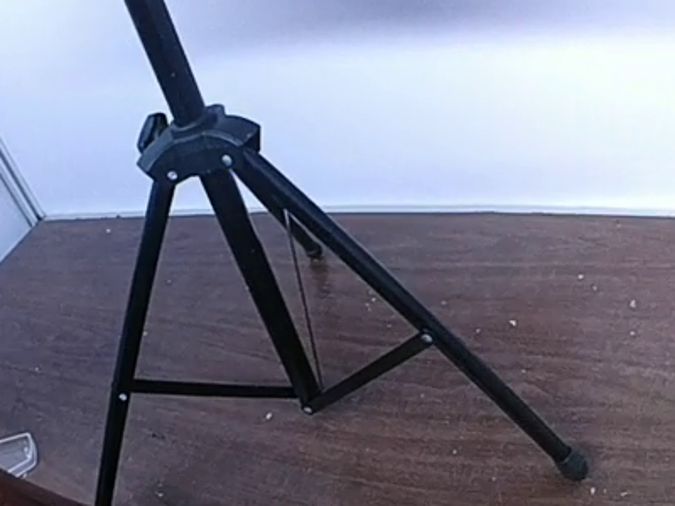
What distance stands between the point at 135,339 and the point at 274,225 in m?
0.378

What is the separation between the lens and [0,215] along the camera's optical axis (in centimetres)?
87.3

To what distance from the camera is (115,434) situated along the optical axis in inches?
13.76

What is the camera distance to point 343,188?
69.2 centimetres

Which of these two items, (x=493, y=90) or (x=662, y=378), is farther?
(x=493, y=90)

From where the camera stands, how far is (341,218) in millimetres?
671

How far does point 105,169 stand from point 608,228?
0.683 m

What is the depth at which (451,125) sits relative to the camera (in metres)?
0.593

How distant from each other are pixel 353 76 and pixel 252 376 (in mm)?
328

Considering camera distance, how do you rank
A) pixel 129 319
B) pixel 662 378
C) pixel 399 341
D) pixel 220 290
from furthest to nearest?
pixel 220 290 > pixel 399 341 > pixel 662 378 > pixel 129 319

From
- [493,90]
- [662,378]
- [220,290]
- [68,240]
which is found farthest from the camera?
[68,240]

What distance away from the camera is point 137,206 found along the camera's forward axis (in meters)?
0.840

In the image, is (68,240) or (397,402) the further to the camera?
(68,240)

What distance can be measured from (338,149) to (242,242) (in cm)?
34.3

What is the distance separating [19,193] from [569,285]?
0.876m

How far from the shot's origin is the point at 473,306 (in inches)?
20.09

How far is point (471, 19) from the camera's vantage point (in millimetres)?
514

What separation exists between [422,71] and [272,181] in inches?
13.09

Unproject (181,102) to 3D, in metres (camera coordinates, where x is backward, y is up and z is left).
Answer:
(-0.283, 0.079, 0.080)

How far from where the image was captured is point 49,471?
18.21 inches

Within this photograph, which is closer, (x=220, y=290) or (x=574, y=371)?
(x=574, y=371)

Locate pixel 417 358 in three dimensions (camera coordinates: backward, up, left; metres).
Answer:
(-0.479, -0.089, -0.069)

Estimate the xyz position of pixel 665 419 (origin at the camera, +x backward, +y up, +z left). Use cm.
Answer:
(-37.0, -12.0, -24.9)
